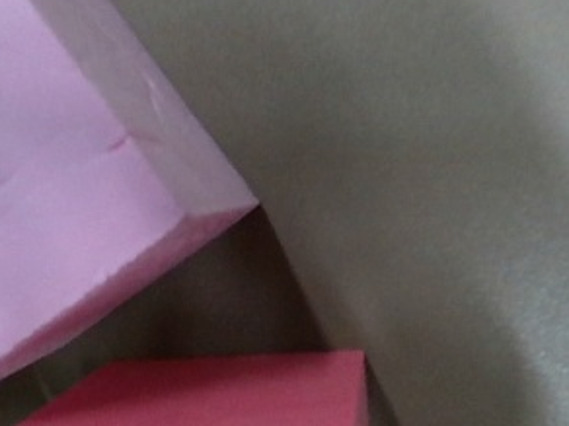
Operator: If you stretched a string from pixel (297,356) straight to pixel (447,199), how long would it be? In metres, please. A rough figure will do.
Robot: 0.05 m.
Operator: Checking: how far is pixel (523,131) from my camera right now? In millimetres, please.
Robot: 159 mm.
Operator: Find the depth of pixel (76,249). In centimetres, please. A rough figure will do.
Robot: 11 cm.
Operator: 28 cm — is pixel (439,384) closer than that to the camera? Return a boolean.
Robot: True
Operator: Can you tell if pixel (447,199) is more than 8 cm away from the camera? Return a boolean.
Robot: True
